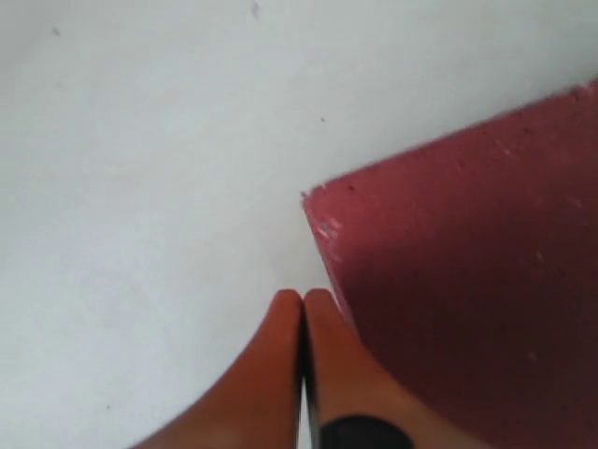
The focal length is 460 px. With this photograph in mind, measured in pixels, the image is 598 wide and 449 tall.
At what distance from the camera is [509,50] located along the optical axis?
21.4 cm

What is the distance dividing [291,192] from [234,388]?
13.6 cm

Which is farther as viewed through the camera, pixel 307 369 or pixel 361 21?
pixel 361 21

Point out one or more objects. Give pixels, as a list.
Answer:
- brick (466, 281)

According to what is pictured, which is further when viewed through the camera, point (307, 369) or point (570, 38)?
point (570, 38)

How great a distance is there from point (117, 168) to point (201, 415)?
0.161m

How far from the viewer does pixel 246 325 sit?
19.7 centimetres

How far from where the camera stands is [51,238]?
0.660 feet

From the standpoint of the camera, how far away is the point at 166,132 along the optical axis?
0.682ft

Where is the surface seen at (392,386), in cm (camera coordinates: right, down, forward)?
(1.5, 2.9, 7.4)

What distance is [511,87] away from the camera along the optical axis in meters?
0.212

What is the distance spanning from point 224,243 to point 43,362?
3.51 inches

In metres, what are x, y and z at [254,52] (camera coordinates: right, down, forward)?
(-0.020, -0.070, 0.213)

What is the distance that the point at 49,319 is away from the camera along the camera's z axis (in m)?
0.197

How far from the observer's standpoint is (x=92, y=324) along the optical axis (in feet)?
0.644

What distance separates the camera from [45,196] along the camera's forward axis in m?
0.204

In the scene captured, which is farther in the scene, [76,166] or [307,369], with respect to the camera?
[76,166]
